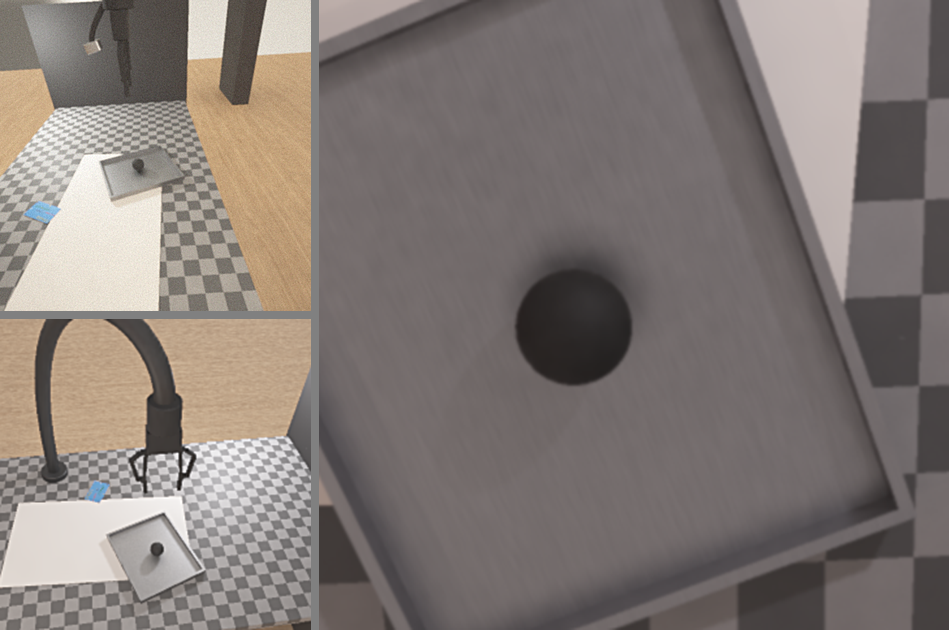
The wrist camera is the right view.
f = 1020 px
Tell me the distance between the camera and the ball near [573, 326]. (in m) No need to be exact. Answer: 0.33
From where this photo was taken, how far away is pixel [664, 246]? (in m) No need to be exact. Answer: 0.36
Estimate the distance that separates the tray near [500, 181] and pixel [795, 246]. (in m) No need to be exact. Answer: 0.11
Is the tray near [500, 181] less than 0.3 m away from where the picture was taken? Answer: Nope.
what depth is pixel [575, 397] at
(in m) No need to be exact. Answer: 0.37
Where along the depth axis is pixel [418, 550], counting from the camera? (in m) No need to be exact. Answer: 0.38
